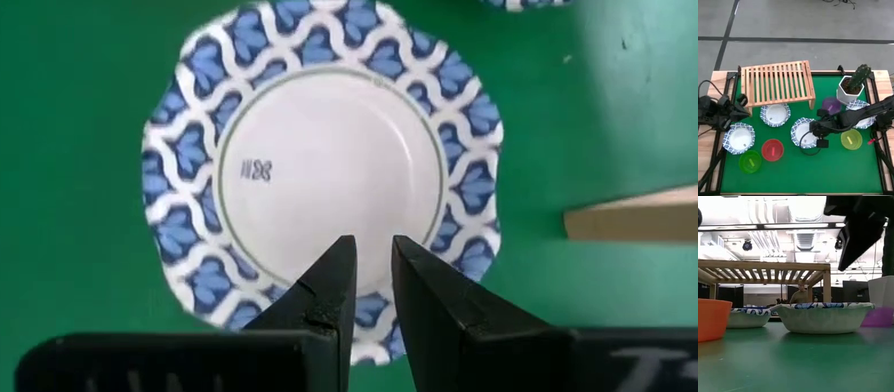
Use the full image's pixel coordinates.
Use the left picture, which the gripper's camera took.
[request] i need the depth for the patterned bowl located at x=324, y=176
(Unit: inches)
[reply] 8.5 in.
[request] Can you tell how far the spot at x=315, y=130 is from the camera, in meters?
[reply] 0.218 m.
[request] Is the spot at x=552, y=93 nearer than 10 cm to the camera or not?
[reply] No.
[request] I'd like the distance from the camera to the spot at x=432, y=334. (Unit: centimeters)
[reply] 7.5 cm.
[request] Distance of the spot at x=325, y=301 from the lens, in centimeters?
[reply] 6.8 cm.
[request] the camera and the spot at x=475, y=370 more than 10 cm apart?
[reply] No.
